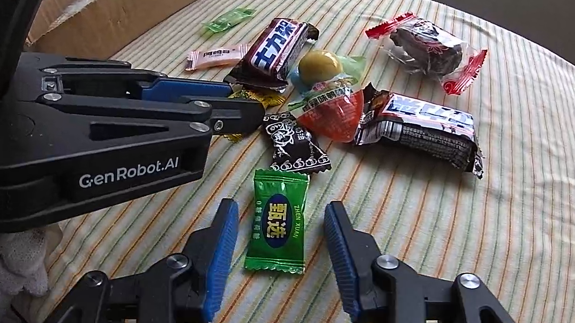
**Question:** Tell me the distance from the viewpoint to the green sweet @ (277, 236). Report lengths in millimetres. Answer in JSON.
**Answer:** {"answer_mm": 116}

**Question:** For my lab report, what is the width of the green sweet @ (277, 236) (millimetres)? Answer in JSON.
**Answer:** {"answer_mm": 22}

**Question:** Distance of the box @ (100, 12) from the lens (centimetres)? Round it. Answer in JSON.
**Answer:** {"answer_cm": 19}

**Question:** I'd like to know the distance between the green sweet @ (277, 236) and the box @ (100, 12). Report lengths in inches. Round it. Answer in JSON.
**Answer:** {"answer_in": 9}

